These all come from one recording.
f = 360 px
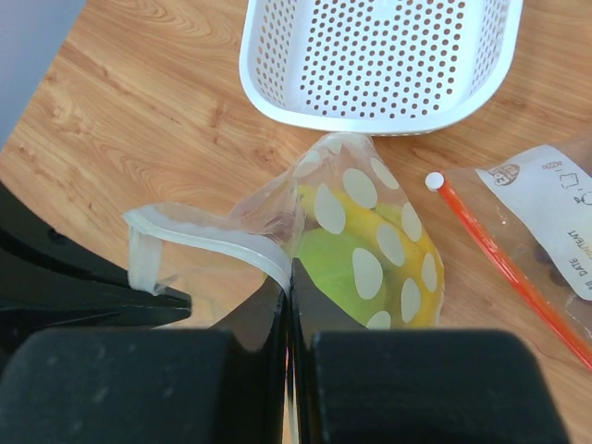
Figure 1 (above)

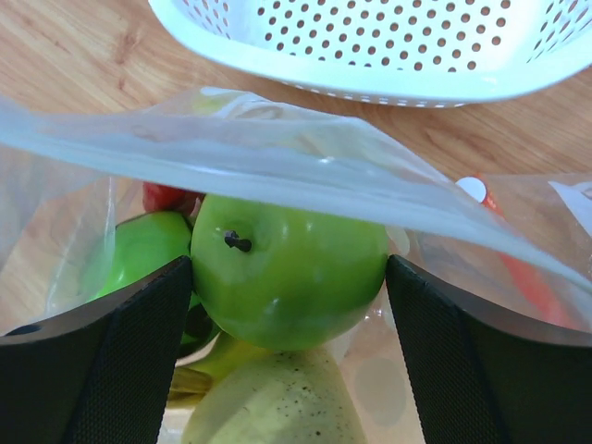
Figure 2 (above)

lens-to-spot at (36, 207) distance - 11.5 inches.
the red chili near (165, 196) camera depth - 7.6 inches.
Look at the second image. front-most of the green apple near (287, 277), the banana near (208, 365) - The green apple.
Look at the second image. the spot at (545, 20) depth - 8.0 inches.
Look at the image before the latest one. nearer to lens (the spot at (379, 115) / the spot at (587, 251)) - The spot at (587, 251).
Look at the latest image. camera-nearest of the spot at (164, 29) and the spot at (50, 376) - The spot at (50, 376).
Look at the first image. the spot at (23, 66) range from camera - 22.6 inches.
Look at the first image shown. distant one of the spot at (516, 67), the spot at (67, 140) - The spot at (67, 140).
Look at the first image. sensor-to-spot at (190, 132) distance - 18.2 inches.
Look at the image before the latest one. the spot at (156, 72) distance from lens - 19.4 inches.
